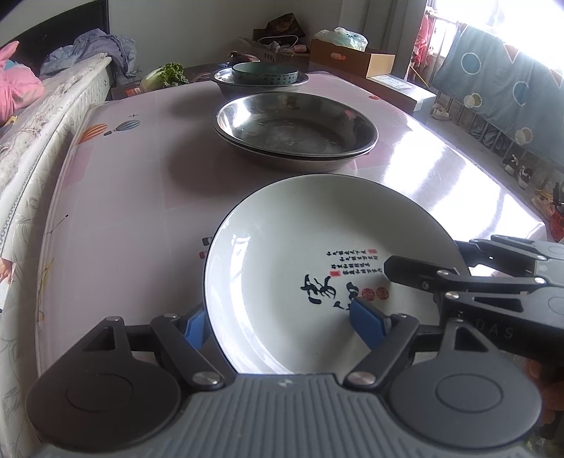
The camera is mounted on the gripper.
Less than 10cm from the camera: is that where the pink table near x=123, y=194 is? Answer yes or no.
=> no
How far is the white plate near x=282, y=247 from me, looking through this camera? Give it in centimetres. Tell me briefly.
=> Along the camera's viewing axis, the white plate near x=282, y=247 is 18.7cm out.
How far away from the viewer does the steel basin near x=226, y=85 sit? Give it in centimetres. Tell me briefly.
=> The steel basin near x=226, y=85 appears at a camera distance of 34.1cm.
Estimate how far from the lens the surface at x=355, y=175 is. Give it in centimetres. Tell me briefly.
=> In camera coordinates, the surface at x=355, y=175 has a depth of 28.4cm.
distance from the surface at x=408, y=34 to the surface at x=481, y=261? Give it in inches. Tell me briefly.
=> distance from the surface at x=408, y=34 to the surface at x=481, y=261 is roughly 64.1in
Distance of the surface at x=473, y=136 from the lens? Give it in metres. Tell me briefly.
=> From the lens, the surface at x=473, y=136 is about 1.871m away.
